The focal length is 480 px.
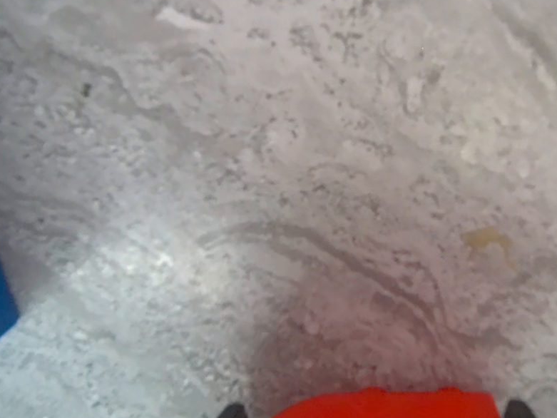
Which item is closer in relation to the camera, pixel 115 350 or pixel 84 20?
pixel 84 20

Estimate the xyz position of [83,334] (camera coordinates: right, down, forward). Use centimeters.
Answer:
(-3.7, 2.3, 10.9)

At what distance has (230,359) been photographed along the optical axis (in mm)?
106

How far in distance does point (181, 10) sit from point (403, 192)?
4.9cm

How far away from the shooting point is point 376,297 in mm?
96

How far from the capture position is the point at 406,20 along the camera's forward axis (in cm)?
7.8

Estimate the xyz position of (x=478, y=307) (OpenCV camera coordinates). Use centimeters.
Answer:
(4.1, 1.9, 9.4)

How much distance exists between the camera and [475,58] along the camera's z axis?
78 millimetres

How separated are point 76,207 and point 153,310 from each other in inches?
0.94

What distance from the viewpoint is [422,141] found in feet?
0.276

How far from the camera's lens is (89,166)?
0.096 metres

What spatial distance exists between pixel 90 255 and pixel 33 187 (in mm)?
16

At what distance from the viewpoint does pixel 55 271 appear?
10.5 cm

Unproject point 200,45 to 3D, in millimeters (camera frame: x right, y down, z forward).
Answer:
(-13, -27, 85)

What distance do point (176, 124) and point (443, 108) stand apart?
0.048 m

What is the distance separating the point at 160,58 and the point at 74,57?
0.015m

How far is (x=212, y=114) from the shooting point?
0.292 ft

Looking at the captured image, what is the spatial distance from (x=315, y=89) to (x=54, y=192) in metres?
0.052

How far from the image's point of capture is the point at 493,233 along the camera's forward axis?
88 millimetres
